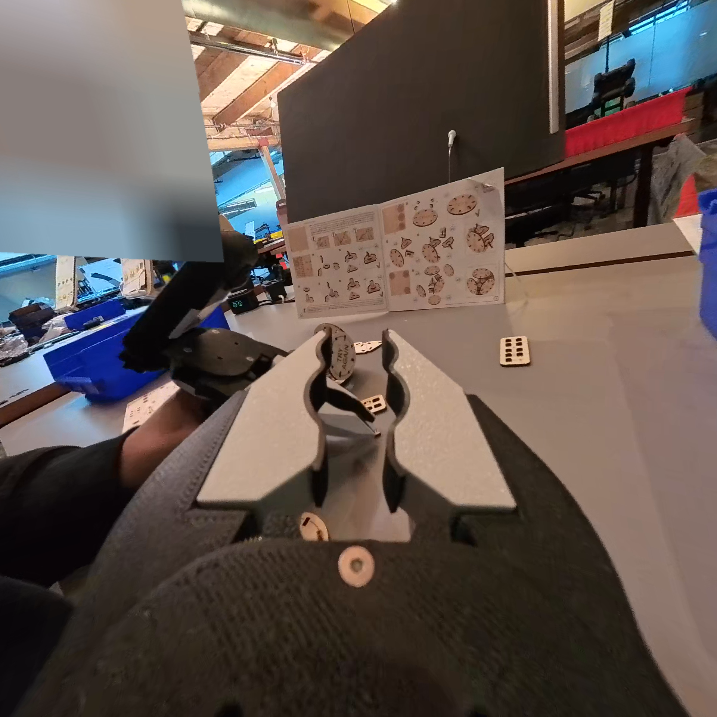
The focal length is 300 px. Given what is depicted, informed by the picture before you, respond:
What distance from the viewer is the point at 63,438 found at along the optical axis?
1.500 feet

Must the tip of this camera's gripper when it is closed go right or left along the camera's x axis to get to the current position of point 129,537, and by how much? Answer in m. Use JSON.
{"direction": "left", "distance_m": 0.044}

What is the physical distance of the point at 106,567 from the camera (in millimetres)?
53

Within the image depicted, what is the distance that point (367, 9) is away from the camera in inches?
149.72

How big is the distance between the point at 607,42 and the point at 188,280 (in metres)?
7.279

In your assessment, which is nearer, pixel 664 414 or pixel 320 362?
pixel 320 362

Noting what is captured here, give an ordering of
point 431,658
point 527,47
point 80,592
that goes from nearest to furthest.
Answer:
point 431,658
point 80,592
point 527,47

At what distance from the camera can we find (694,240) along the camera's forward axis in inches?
15.60

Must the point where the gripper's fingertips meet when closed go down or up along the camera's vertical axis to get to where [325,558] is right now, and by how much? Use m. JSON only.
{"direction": "down", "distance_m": 0.048}

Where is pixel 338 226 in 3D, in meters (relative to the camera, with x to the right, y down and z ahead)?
(-0.034, -0.218, 0.497)

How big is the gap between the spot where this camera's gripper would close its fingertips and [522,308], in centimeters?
31.2

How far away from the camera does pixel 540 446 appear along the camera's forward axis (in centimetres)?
20.0

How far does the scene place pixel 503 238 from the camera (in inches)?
15.49

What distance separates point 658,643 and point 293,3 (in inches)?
182.75

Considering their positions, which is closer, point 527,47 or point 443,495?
point 443,495

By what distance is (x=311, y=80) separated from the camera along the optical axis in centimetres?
53.1

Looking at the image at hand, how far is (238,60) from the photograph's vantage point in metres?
4.389

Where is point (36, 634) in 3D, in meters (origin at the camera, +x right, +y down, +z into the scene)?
(-0.190, 0.162, 0.177)

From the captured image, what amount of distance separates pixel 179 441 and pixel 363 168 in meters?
0.493

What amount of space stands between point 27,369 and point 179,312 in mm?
1257

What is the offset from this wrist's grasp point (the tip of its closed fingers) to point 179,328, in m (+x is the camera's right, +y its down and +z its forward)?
(-0.123, -0.006, 0.053)

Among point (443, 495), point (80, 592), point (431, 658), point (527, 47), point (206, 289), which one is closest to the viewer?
point (431, 658)

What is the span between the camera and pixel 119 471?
0.731ft

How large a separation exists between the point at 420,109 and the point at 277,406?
528 millimetres

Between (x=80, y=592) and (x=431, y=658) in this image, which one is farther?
(x=80, y=592)

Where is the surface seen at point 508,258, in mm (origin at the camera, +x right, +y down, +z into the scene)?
(286, -191, 573)

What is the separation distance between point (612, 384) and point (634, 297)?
16.4 centimetres
